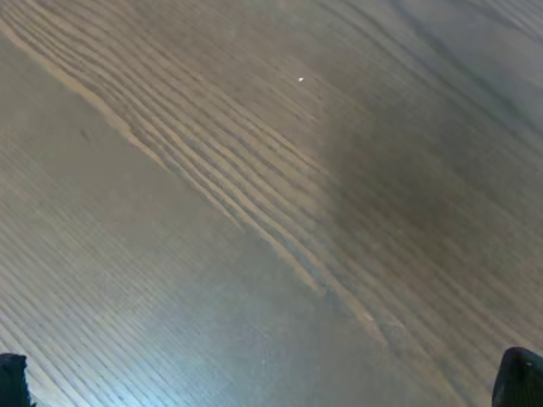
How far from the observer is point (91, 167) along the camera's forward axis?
0.387 m

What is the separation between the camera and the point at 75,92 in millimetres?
404

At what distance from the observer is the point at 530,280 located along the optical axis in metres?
0.368

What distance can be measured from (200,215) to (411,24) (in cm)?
24.3

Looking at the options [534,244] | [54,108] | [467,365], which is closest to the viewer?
[467,365]

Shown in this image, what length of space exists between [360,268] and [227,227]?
0.343 feet

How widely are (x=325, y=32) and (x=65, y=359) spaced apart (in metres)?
0.335

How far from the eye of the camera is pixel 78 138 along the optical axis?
0.393 m

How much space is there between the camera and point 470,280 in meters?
0.368

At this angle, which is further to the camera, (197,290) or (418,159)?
(418,159)

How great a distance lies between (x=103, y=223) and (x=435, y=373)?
0.271 m

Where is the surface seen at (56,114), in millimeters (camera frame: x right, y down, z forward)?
(-179, -74, 398)

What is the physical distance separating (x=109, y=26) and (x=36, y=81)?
0.079m

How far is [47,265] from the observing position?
1.204ft

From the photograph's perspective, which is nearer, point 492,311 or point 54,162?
point 492,311

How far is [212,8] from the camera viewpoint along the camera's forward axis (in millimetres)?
426

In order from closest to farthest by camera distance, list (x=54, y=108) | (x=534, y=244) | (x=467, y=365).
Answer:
(x=467, y=365) < (x=534, y=244) < (x=54, y=108)

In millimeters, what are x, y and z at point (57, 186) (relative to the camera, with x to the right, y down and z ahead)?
(-171, -13, 383)

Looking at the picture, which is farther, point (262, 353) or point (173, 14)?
point (173, 14)

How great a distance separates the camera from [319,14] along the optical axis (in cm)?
42.5

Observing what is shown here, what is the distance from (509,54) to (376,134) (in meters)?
0.135

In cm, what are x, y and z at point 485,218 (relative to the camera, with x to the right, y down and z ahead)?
(16.3, 1.2, 38.0)

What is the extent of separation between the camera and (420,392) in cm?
34.8
